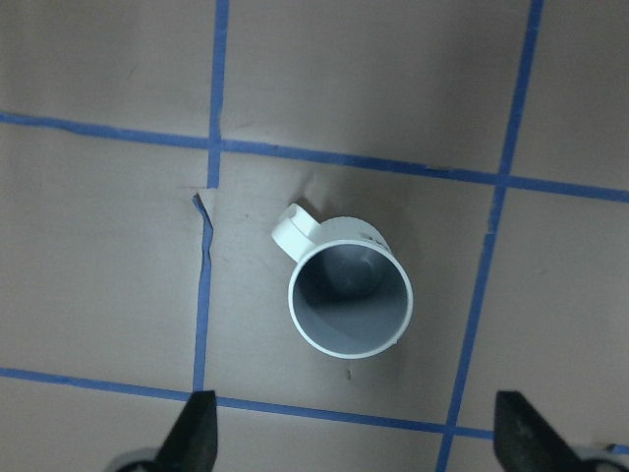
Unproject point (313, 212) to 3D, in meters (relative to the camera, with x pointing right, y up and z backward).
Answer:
(-0.003, 0.021, -0.389)

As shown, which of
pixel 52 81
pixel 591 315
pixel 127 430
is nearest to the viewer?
pixel 52 81

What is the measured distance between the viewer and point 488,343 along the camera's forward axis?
414 mm

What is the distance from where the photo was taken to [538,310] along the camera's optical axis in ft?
1.33

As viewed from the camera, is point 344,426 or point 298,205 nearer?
point 298,205

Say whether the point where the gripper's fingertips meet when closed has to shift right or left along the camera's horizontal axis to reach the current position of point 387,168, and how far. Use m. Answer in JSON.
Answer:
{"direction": "right", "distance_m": 0.046}

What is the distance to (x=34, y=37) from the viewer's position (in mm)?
361

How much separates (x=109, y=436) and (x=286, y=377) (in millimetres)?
187

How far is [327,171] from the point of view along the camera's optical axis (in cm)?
38.1

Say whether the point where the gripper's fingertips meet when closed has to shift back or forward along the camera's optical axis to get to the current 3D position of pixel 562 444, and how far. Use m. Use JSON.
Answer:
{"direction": "back", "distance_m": 0.049}

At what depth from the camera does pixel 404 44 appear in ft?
1.17

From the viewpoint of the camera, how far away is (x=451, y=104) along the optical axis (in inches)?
14.42

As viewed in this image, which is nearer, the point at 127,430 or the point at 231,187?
the point at 231,187

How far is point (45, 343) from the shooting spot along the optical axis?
422mm

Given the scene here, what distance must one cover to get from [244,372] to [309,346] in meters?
0.07

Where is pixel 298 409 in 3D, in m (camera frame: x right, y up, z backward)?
(-0.018, -0.164, -0.435)

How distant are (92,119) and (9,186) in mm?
96

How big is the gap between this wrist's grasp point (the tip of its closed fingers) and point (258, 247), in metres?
0.25

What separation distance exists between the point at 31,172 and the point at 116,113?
9.1cm

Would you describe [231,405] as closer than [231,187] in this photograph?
No

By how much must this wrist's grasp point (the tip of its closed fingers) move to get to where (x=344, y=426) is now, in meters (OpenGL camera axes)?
(0.014, -0.123, -0.277)

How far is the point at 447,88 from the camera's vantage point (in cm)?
36.3

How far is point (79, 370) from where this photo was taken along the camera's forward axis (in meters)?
0.43

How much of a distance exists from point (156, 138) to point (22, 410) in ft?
0.98

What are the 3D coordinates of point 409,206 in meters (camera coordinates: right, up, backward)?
(0.078, 0.026, -0.386)

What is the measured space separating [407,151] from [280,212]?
117mm

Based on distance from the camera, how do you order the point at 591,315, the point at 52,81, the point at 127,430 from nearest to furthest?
1. the point at 52,81
2. the point at 591,315
3. the point at 127,430
